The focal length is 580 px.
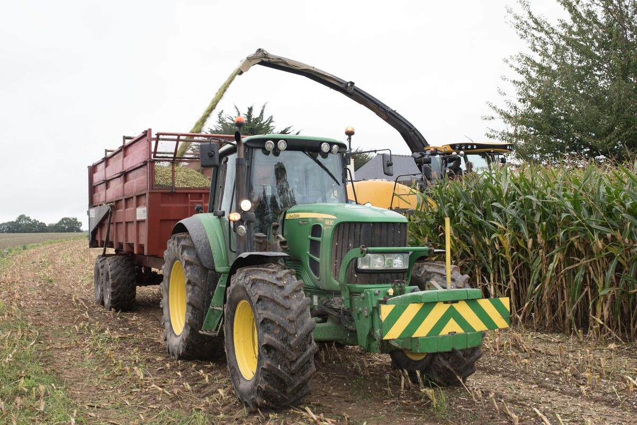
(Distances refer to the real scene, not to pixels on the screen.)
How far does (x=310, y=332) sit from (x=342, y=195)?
1.82 metres

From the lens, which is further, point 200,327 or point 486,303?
point 200,327

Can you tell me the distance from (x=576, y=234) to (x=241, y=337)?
13.6ft

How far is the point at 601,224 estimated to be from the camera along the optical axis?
656cm

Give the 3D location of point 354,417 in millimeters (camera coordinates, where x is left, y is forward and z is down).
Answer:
(-266, 4230, 1506)

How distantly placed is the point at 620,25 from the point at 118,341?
1378 centimetres

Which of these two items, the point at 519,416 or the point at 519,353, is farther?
the point at 519,353

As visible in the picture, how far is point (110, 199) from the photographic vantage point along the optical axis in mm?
10141

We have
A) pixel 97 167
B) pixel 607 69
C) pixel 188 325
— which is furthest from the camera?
pixel 607 69

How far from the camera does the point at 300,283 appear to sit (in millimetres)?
4336

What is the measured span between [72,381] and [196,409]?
1470 millimetres

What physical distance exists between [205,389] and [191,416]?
0.73m

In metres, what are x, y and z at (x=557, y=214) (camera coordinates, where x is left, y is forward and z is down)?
(-2.84, 6.86, 0.03)

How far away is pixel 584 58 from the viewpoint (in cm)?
1470

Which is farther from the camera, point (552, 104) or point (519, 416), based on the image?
point (552, 104)

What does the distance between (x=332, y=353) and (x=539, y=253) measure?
2.83 meters

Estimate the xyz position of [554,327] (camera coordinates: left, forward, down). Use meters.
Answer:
(-2.83, 6.91, 1.38)

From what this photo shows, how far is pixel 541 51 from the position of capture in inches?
615

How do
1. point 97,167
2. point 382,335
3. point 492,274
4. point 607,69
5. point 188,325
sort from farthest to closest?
point 607,69
point 97,167
point 492,274
point 188,325
point 382,335

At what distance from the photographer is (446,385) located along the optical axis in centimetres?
488

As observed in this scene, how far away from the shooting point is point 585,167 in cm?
765

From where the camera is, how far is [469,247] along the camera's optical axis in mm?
7746

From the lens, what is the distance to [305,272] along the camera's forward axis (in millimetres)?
5023
